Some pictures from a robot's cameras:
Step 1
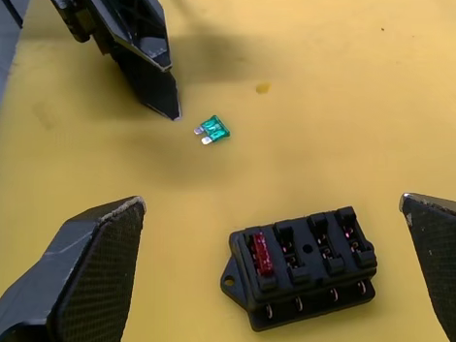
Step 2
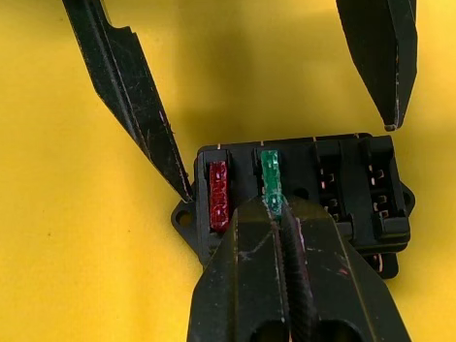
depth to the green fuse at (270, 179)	10.4 cm
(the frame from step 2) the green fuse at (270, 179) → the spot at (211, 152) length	2.7 cm
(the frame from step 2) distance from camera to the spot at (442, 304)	12.5 cm
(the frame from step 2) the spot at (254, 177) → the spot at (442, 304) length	7.8 cm
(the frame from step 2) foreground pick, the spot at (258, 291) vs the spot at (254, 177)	The spot at (258, 291)
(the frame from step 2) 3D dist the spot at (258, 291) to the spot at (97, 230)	9.5 cm
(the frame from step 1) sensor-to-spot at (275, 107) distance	26.6 cm
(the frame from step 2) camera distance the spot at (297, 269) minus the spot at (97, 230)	-7.4 cm
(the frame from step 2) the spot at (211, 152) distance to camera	12.3 cm
